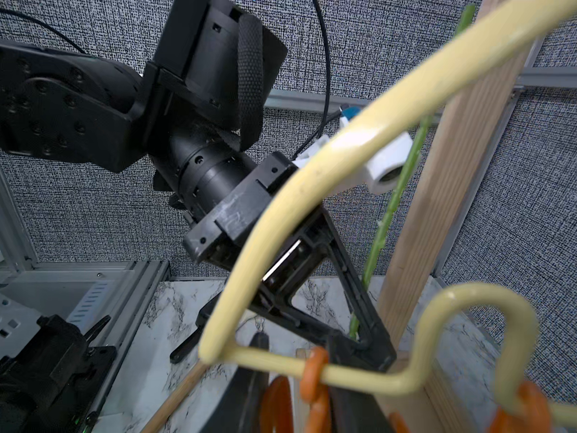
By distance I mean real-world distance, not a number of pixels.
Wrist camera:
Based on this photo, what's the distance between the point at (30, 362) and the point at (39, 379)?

0.8 in

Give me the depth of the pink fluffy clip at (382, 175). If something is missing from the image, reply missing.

missing

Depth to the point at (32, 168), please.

19.9 in

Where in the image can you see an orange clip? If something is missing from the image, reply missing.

(314, 374)

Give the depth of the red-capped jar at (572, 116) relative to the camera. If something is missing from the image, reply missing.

missing

